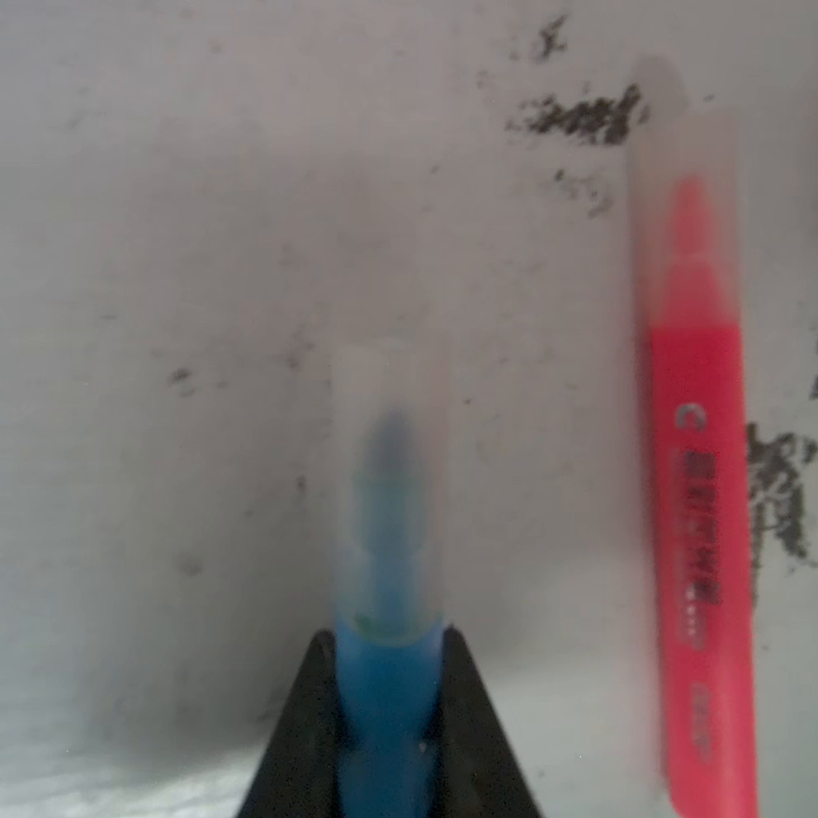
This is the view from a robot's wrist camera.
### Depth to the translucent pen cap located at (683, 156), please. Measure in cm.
It's roughly 10.9 cm from the lens.

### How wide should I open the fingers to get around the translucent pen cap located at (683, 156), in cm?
2.0 cm

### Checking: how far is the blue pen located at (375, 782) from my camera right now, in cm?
The camera is 6.5 cm from the blue pen located at (375, 782).

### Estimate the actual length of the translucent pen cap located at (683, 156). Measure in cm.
Maybe 3.9 cm.

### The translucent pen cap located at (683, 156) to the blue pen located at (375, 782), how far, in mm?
Roughly 110 mm in a straight line.

